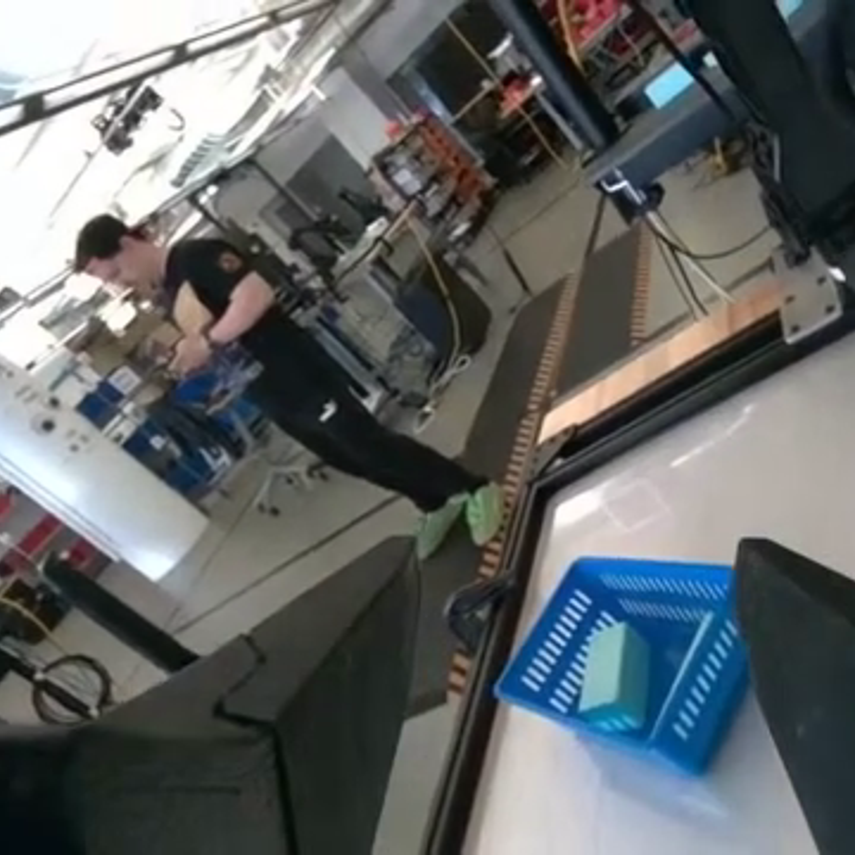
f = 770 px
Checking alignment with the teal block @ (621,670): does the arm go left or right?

right

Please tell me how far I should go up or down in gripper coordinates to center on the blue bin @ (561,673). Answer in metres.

0.279 m down

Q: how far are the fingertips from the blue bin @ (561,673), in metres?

about 0.443 m

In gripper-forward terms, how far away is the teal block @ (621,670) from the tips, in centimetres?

about 30.3 cm

